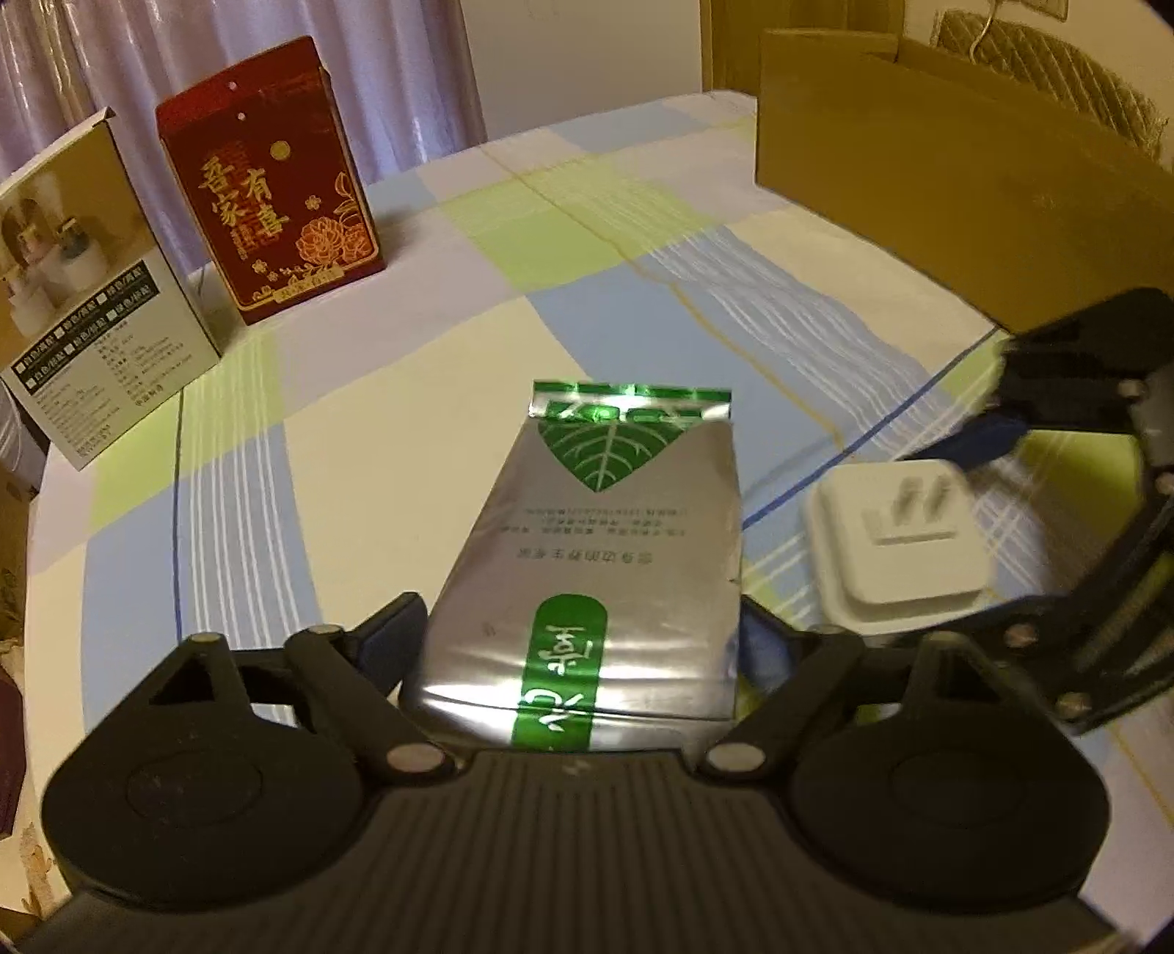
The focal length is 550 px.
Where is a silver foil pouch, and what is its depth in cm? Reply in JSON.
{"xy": [585, 621], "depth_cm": 13.3}
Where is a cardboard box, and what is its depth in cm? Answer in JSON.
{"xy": [1009, 197], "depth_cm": 19.7}
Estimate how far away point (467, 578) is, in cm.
14.7
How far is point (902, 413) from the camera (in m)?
0.215
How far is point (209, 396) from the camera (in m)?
0.272
